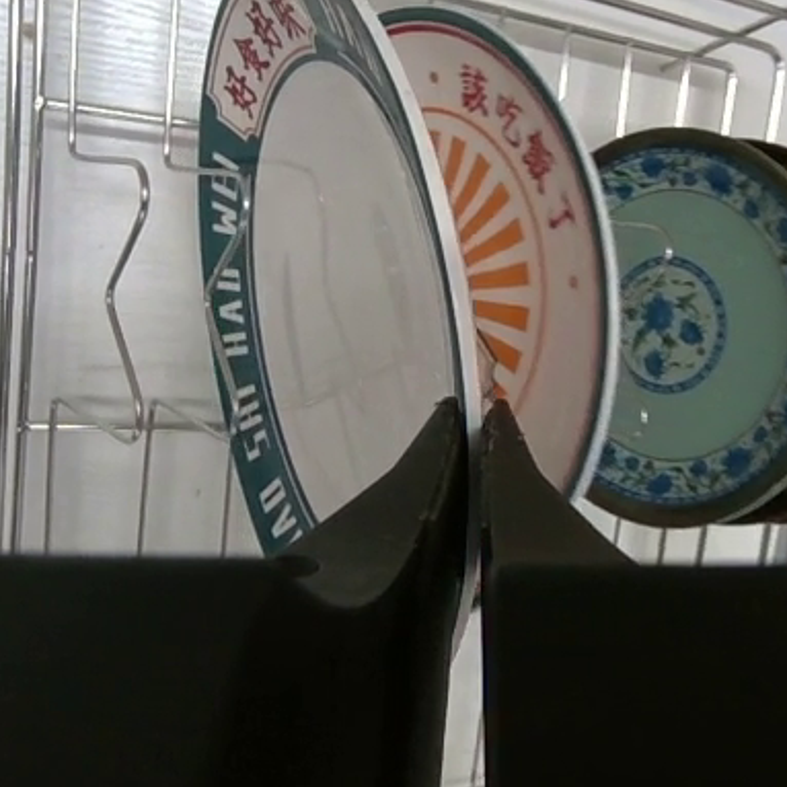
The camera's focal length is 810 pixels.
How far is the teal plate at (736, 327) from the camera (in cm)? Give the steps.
Physical span ≈ 13.9 cm
Opposite edges: (716, 520), (726, 138)
Span in pixels = √((726 − 716)² + (520 − 138)²) = 382 px
Distance from the camera = focal length × physical span ÷ span in pixels = 810 × 13.9 ÷ 382 = 29.5 cm
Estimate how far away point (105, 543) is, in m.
0.312
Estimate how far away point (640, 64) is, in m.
0.374
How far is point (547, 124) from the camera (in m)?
0.198
